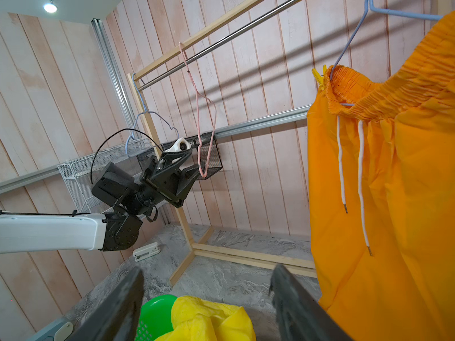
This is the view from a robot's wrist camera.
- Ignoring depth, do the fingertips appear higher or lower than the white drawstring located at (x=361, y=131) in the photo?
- Lower
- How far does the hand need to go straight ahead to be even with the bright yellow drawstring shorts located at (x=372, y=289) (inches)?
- 6.0 inches
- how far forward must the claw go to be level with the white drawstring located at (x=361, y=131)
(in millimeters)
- 227 millimeters
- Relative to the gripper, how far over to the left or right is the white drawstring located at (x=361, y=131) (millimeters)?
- 234 millimeters right
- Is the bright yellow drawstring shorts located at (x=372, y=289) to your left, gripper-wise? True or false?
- False
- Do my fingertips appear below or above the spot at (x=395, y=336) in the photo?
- Above
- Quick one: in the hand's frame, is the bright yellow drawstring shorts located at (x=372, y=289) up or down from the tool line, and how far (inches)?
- 9.5 inches down
